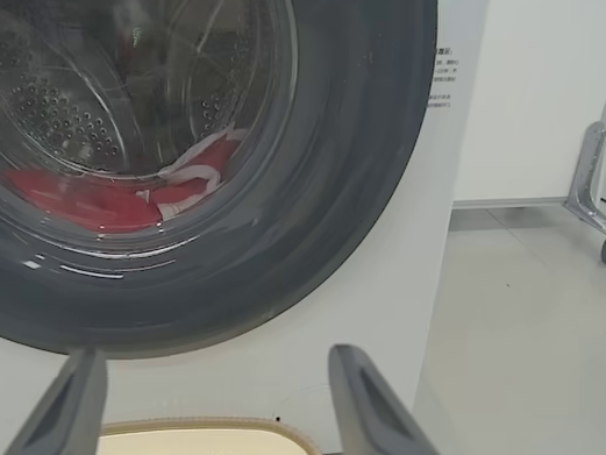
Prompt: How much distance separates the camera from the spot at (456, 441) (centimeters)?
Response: approx. 68.8 cm

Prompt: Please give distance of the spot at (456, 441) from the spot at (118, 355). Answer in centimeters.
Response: approx. 43.5 cm

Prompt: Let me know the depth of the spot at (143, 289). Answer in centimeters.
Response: approx. 43.6 cm

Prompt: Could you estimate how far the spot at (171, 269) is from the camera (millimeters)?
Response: approx. 443 mm

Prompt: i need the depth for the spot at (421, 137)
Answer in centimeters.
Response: approx. 46.5 cm

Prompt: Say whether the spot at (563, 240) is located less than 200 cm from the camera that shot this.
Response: yep

